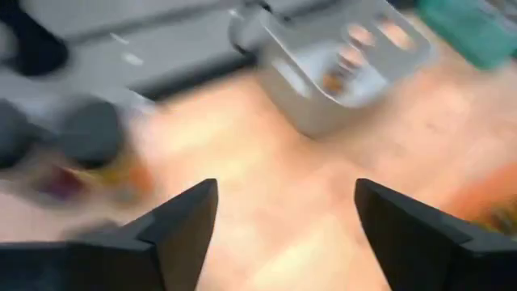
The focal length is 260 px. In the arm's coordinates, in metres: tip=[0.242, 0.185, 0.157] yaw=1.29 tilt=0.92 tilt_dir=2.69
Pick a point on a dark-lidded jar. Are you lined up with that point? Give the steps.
Dark-lidded jar: pixel (94, 144)
Spot straight below the gripper: (237, 256)
Offset right in the image ~ -0.113 m
Offset up in the image ~ 0.056 m
Image right, in the arm's axes = (cos(yaw), sin(yaw)) = (cos(1.29), sin(1.29)) = (0.277, 0.961)
Image up, in the arm's axes = (-sin(yaw), cos(yaw)) = (-0.961, 0.277)
Move = offset right * image right + offset up * image up = -0.113 * (0.277, 0.961) + 0.056 * (-0.961, 0.277) = (-0.085, -0.093) m
New position = tip + move = (0.242, 0.185) + (-0.085, -0.093) = (0.157, 0.092) m
Distance to move = sqrt((-0.085)**2 + (-0.093)**2) = 0.126 m
Lined up (within 0.02 m)? 0.126 >= 0.02, so no
